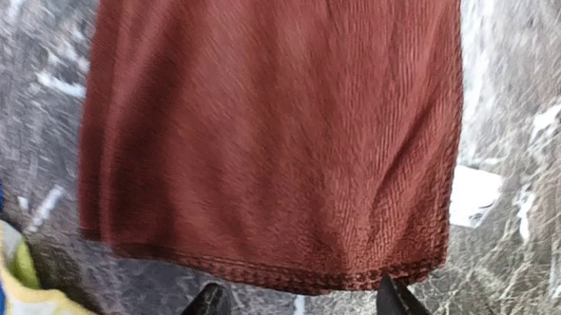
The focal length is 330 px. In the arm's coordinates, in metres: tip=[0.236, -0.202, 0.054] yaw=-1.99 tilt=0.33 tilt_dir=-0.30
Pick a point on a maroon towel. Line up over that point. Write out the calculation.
Maroon towel: at (271, 123)
Where the gripper would land: (306, 249)
Error right in the image ≈ -0.012 m
Error up in the image ≈ 0.052 m
Image right, in the arm's axes = (cos(yaw), sin(yaw)) = (cos(-1.99), sin(-1.99)) = (-0.407, -0.913)
Image up, in the arm's axes = (-sin(yaw), cos(yaw)) = (0.913, -0.407)
Move = error right · image right + error up · image up = -0.012 · (-0.407, -0.913) + 0.052 · (0.913, -0.407) = (0.052, -0.010) m
New position = tip + move = (0.236, -0.202) + (0.052, -0.010) = (0.288, -0.212) m
Distance to move = √(0.052² + (-0.010)²) = 0.053 m
Lined up before the move (within 0.02 m)? 0.053 ≥ 0.02, so no
